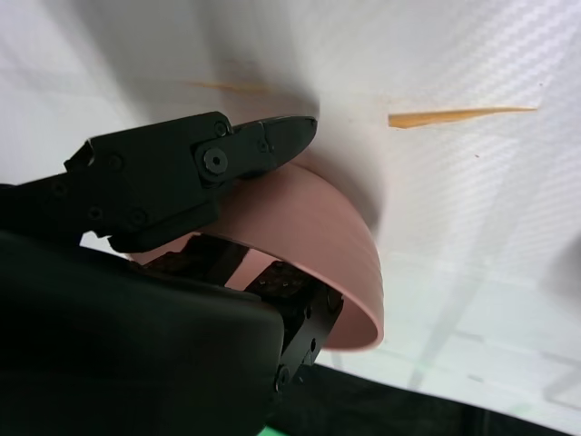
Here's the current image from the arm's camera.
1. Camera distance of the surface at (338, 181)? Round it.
Around 17 centimeters.
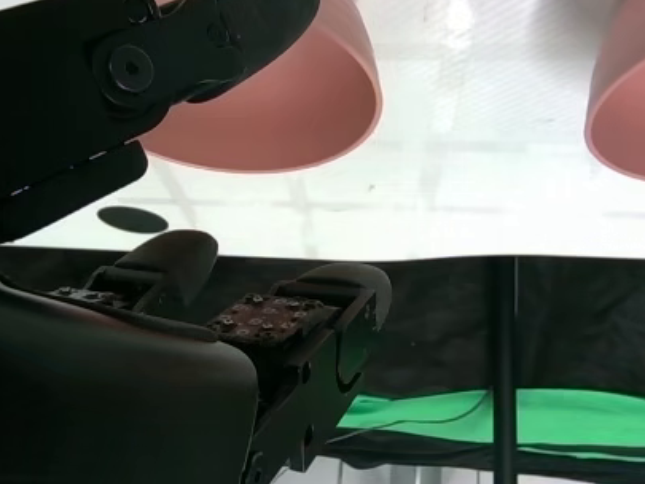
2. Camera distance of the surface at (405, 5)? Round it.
Around 26 centimeters.
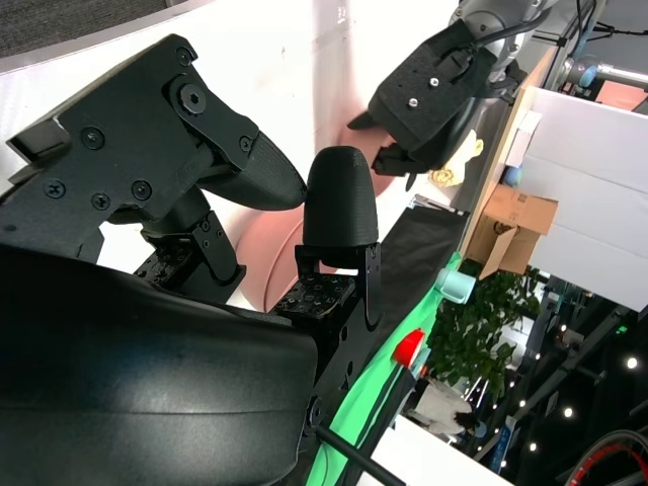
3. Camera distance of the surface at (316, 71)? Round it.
Around 38 centimeters.
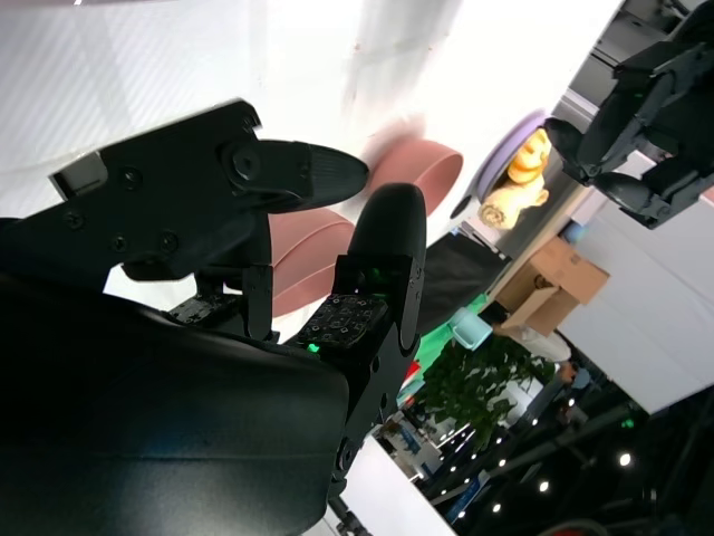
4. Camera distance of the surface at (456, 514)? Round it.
Around 461 centimeters.
